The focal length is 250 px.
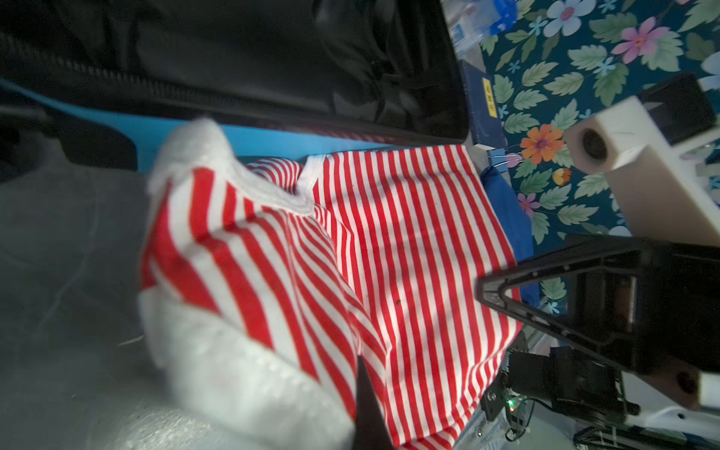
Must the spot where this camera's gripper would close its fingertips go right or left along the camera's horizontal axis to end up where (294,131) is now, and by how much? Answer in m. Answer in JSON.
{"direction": "left", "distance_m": 0.030}

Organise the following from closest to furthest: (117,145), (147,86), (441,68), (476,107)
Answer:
(147,86)
(117,145)
(441,68)
(476,107)

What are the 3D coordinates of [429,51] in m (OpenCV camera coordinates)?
(0.099, -0.197, 0.303)

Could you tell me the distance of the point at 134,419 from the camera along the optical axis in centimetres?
15.9

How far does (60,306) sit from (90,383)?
1.85 inches

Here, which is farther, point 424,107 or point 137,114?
point 424,107

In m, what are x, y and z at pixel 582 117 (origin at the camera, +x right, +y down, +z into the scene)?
(0.539, -0.232, 0.577)

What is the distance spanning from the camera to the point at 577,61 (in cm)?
57.5

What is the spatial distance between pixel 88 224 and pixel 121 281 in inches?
1.56

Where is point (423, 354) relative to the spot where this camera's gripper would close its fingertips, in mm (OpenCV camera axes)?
(47, 22, 60)

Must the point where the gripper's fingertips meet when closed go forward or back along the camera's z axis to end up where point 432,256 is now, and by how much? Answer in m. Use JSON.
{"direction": "forward", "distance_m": 0.079}

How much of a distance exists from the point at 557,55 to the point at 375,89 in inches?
23.60

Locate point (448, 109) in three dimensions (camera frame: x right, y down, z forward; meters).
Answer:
(0.120, -0.129, 0.297)

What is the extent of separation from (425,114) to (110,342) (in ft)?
1.160

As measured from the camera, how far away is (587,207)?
0.585 meters

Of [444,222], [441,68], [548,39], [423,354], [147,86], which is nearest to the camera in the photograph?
[147,86]

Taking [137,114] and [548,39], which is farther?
[548,39]

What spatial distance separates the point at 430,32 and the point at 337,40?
0.369 ft

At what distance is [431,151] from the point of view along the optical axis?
0.211 metres

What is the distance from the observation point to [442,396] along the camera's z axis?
14.9 centimetres

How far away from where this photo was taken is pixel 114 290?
0.538 ft

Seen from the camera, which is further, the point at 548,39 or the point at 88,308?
the point at 548,39

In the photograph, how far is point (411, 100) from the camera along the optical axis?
1.029ft

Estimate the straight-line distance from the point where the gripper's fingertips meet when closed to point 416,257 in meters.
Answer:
0.098

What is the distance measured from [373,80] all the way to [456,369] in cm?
28.3

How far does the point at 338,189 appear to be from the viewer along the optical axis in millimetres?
181

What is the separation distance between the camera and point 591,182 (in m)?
0.575
